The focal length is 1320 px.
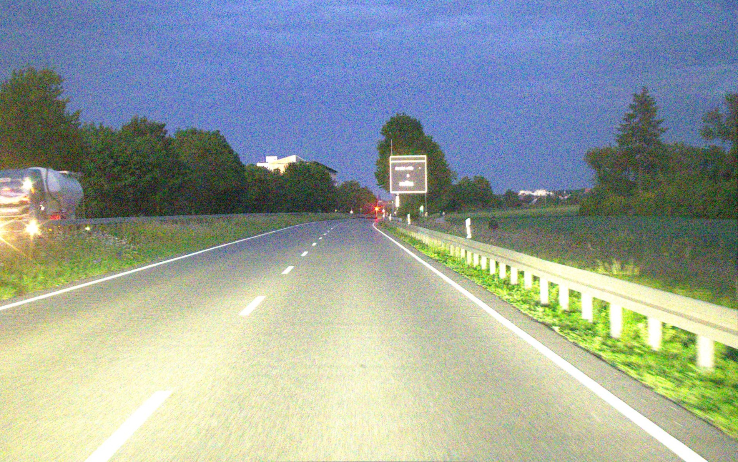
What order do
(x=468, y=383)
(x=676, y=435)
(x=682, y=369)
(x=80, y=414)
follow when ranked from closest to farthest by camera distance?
1. (x=676, y=435)
2. (x=80, y=414)
3. (x=468, y=383)
4. (x=682, y=369)

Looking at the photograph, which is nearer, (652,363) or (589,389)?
(589,389)

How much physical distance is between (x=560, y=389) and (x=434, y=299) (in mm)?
10930

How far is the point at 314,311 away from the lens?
19.6 metres

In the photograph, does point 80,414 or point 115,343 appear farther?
point 115,343

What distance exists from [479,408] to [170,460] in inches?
116

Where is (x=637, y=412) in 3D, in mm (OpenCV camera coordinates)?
(2044, 1396, 9950)

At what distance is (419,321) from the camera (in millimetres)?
17885

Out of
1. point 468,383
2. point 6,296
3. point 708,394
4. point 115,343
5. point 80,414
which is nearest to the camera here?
point 80,414

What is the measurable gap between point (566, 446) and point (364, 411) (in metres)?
1.91

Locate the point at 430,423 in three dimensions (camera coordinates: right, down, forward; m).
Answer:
(0.46, 1.40, 9.43)

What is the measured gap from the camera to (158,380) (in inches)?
460

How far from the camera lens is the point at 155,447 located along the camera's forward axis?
8.56 m

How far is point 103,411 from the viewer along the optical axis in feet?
32.7

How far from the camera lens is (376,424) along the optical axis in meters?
9.45

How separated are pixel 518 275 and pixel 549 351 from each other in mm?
13674

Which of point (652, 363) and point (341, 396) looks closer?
point (341, 396)

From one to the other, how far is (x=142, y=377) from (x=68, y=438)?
3.18 metres

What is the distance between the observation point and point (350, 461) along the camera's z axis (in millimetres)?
8055

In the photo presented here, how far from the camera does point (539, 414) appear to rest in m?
9.86

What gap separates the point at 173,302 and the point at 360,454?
518 inches

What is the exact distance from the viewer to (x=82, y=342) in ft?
48.5

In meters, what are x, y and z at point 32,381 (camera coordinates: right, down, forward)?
(-2.95, 1.37, 11.67)
